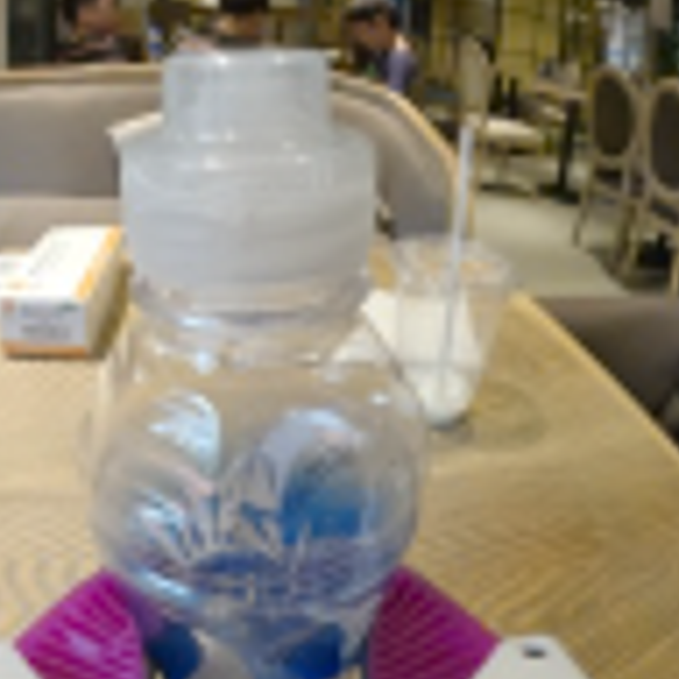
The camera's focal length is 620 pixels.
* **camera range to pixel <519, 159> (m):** 4.79
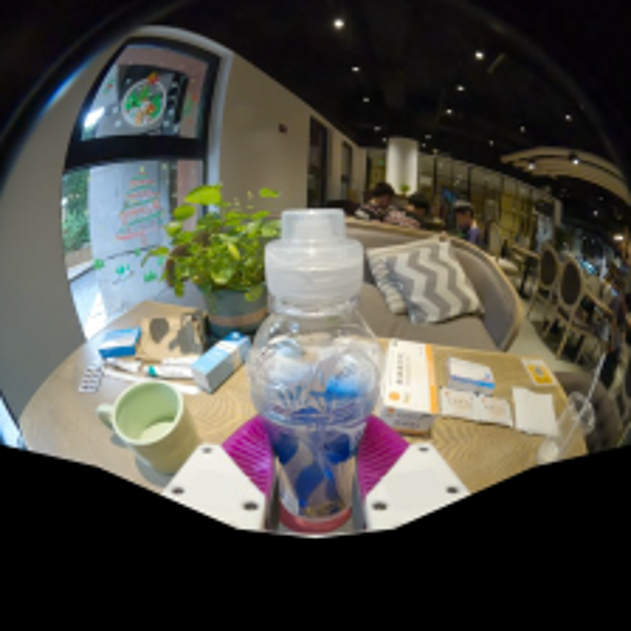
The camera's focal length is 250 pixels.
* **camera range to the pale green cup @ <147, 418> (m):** 0.25
